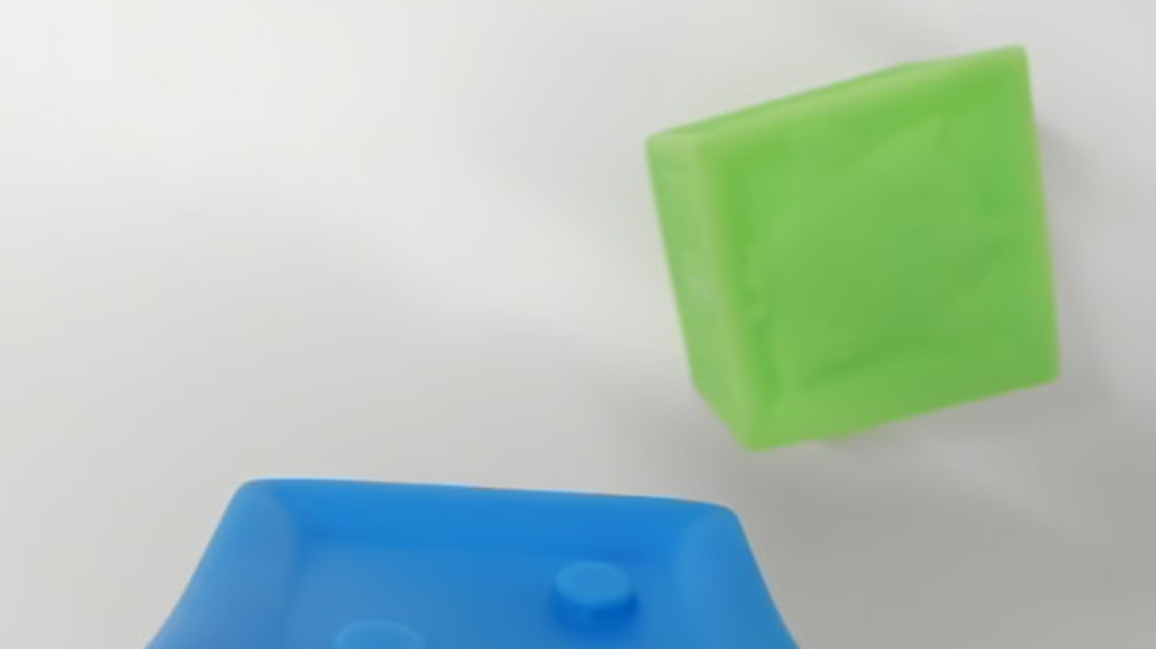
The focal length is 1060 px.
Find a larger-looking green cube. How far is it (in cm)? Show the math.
Pixel: (855, 235)
Endpoints: (677, 290), (1044, 214)
Size in pixels = sqrt((1044 - 677)^2 + (290 - 214)^2) = 375 px
Real size ≈ 6.4 cm
Distance from the camera = focal length * real size / size in pixels = 1060 * 6.4 / 375 = 18.1 cm
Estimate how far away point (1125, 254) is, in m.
0.224
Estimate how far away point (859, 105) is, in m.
0.169
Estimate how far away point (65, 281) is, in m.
0.225
